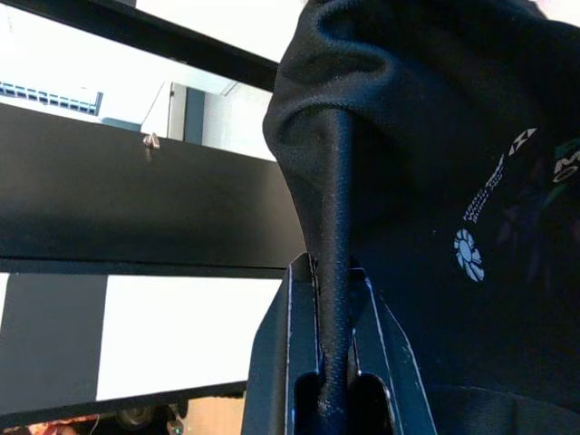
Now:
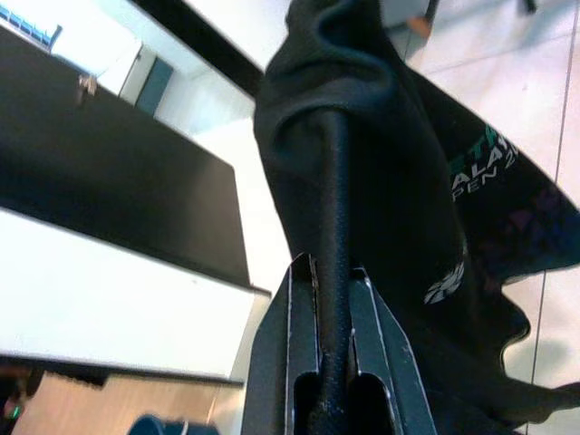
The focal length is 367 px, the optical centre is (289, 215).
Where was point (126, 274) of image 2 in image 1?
[243, 297]
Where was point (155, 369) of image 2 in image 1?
hidden
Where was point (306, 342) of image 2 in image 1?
on the gripper
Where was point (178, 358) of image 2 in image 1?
hidden
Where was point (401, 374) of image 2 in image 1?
on the gripper
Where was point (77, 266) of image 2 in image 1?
[203, 303]
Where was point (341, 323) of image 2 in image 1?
on the gripper
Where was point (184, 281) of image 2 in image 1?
hidden
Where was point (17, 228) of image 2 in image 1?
[148, 286]
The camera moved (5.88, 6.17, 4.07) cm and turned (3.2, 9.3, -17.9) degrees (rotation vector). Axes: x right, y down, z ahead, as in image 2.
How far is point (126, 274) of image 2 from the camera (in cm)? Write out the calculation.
Match in image 1: (243, 297)
Lens distortion: small
With the camera's turn undone = (243, 297) rotated by (-3.2, -9.3, 17.9) degrees = (153, 294)
Disparity in x = 153 − 126 = 27 px
Pixels from centre = 153 − 289 = -136 px
Depth = (focal length × move right − pixels from centre × move ahead) / disparity = (367 × 5.88 − (-136) × 4.07) / 27 = (2157.96 − (-553.52)) / 27 = 2711.48 / 27 = 100.4 cm
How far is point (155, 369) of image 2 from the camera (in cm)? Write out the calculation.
Match in image 1: hidden, so can't triangulate
Depth ≈ 105.1 cm
